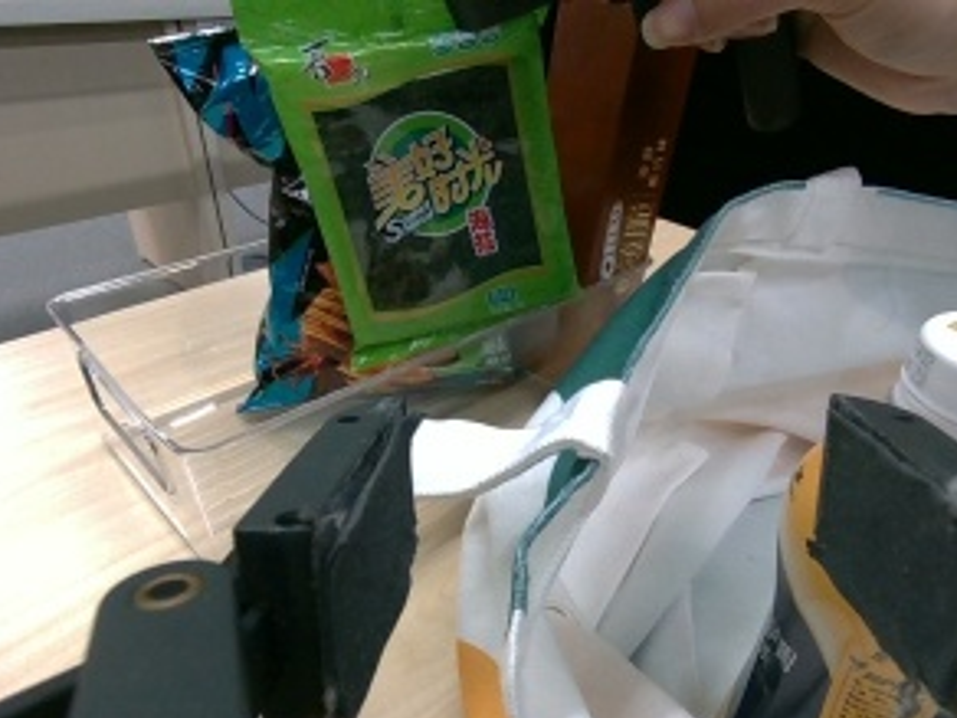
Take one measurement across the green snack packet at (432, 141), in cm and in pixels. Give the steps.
True size ≈ 10.6 cm
Opposite edges: (306, 185), (545, 103)
Size in the image = sqrt((545 - 306)^2 + (185 - 103)^2) = 253 px
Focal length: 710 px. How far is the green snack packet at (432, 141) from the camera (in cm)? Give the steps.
Depth = focal length * true size / size in the image = 710 * 10.6 / 253 = 29.7 cm
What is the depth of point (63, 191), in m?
1.360
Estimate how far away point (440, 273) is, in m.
0.316
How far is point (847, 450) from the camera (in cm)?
9.6
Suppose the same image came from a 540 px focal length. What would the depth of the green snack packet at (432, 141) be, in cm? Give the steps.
Depth = focal length * true size / size in the image = 540 * 10.6 / 253 = 22.6 cm
